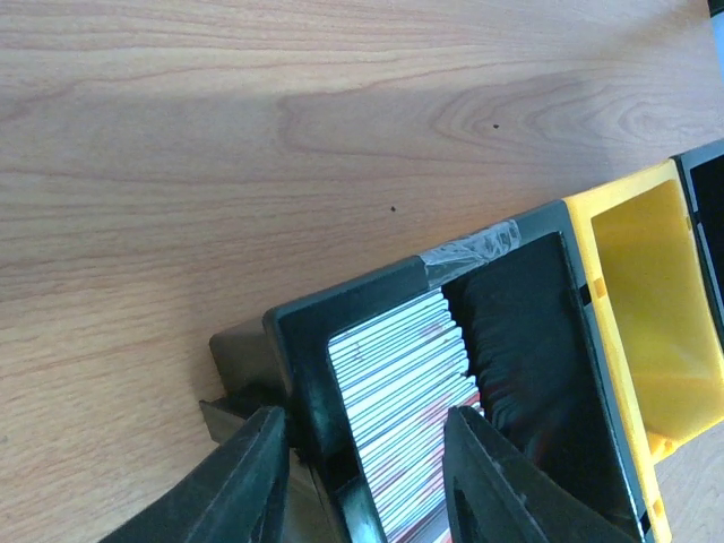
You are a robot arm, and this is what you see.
Can you estimate how far point 286,346 is from point 393,100 (inches)? A rough figure will do. Just the number.
7
Can you estimate how far point 96,356 is from point 592,132 (inches)? A rough figure will do. Just the number.
14
Can you estimate how far point 346,442 is from point 571,22 (inches)? A rough figure will do. Just the number.
15
Estimate depth: point 592,132. In inches, please. A rough figure will do. Just the number.
14
Which is further off, point 346,442 or point 96,356?
point 96,356
Estimate the camera's range to point 286,346. In inches, please. A rough figure will do. Just the number.
4
closer to camera: point 571,22 or point 404,180?
point 404,180
